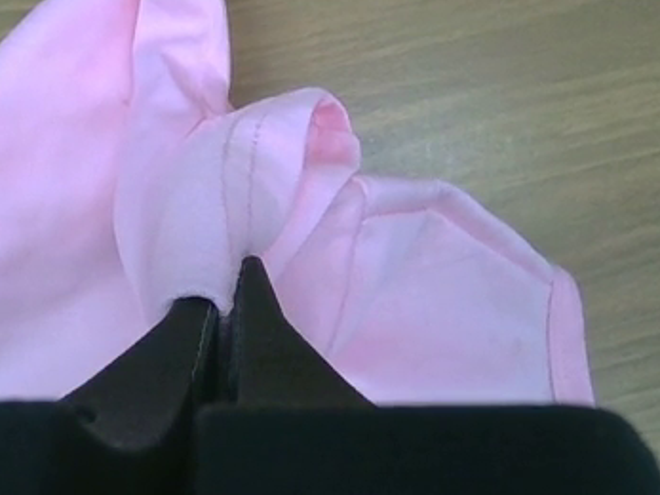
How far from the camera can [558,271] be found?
311 mm

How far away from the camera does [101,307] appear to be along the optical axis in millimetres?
302

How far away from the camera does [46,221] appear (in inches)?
11.22

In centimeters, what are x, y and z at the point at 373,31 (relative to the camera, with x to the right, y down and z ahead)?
(1.9, -9.3, 31.6)

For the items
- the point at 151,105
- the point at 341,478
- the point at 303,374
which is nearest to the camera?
the point at 341,478

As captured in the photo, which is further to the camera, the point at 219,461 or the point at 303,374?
the point at 303,374

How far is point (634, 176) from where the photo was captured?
1.064 feet

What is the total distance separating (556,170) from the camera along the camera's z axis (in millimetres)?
322

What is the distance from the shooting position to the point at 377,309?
0.299 metres

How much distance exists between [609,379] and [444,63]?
0.483 ft

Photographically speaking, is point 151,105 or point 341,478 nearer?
point 341,478

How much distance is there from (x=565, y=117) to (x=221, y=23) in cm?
15.1

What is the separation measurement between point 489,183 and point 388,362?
0.284 feet

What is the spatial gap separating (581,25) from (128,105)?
19.5 cm

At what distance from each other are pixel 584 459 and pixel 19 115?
0.283 m

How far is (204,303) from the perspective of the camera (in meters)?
0.118

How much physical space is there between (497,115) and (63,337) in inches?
7.99

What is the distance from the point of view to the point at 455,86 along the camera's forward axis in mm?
319

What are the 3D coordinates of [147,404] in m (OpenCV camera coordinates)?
(-0.020, 0.017, 0.080)

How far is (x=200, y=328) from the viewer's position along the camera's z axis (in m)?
0.107

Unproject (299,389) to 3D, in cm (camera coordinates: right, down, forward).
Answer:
(-0.4, 1.6, 8.6)

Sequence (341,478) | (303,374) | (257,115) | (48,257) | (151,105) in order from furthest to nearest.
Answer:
(48,257) > (151,105) > (257,115) > (303,374) > (341,478)
